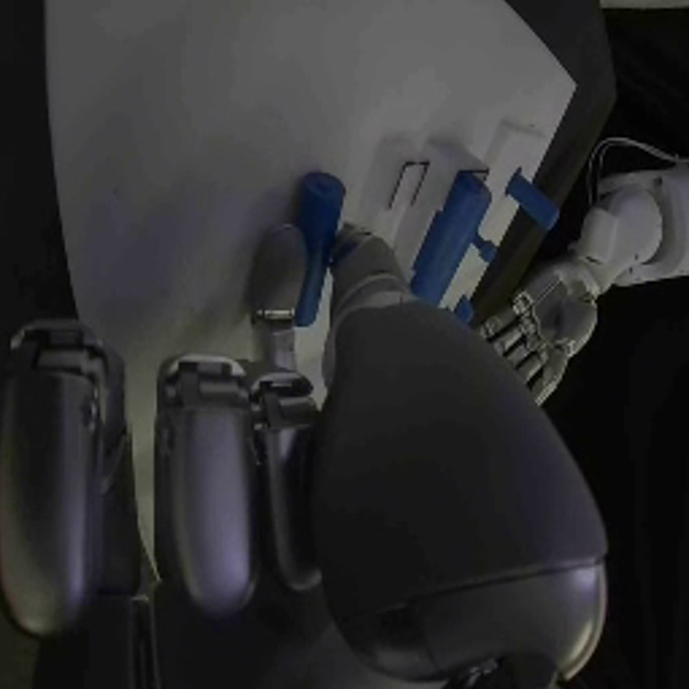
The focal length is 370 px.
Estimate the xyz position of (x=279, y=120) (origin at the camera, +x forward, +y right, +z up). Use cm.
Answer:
(10.1, -2.0, 5.4)

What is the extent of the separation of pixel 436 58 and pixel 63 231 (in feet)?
0.476

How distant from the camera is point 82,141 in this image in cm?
6.4

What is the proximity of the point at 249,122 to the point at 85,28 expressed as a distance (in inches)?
1.97

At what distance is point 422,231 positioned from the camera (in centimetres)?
18.5

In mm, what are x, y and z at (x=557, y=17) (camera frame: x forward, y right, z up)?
(185, 149, 178)

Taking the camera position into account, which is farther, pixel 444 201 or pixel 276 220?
pixel 444 201

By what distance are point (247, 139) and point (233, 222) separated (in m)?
0.024

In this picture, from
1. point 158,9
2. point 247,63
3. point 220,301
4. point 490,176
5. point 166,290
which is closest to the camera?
point 158,9

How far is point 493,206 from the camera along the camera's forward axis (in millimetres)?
277

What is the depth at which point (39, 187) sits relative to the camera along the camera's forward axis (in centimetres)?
6.3

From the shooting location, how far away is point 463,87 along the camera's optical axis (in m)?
0.157

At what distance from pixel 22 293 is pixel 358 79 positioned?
0.383 ft

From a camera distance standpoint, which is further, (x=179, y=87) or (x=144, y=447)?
(x=144, y=447)

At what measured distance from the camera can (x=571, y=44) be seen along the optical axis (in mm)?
225

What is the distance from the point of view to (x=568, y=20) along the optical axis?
7.87 inches

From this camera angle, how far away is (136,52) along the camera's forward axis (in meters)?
0.061

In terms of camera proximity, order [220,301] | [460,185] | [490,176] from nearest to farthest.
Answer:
[220,301], [460,185], [490,176]

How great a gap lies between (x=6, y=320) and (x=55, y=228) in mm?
27

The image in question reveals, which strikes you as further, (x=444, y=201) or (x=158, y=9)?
(x=444, y=201)

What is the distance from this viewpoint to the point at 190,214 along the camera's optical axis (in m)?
0.098

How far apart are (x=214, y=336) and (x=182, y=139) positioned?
2.72 inches

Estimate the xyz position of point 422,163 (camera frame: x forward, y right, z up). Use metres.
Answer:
(0.154, 0.036, 0.065)
